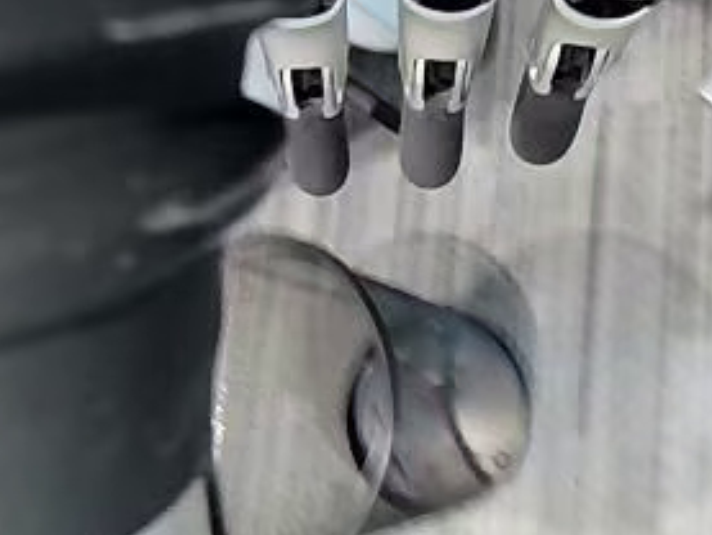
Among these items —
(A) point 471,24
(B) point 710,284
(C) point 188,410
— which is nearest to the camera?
(C) point 188,410

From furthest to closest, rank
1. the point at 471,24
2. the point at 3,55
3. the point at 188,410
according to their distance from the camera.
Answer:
the point at 471,24 → the point at 188,410 → the point at 3,55

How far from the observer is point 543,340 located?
0.656 metres

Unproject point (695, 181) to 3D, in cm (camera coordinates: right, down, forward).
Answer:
(26.5, -6.7, 59.3)

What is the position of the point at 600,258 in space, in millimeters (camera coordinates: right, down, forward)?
(201, -7, 633)

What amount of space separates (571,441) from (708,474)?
0.105m

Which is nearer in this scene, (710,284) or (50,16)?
(50,16)

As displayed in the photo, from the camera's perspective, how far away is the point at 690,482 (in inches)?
23.13

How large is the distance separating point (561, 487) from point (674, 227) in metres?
0.230

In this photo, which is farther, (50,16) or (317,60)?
(317,60)

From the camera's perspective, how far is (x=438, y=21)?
0.127 metres

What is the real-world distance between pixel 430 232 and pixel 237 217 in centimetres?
66.8

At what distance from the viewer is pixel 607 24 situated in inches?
4.85

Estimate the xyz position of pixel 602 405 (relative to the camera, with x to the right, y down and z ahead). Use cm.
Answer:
(19.9, 11.1, 62.6)

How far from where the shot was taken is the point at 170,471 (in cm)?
6.8

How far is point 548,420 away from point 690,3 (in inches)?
14.12

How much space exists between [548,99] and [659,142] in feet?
1.675

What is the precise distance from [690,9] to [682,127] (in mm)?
96

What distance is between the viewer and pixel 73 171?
52mm

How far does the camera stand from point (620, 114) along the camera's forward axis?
2.061 feet

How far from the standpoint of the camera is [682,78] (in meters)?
0.601

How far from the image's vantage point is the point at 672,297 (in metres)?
0.599

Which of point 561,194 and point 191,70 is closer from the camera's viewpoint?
point 191,70
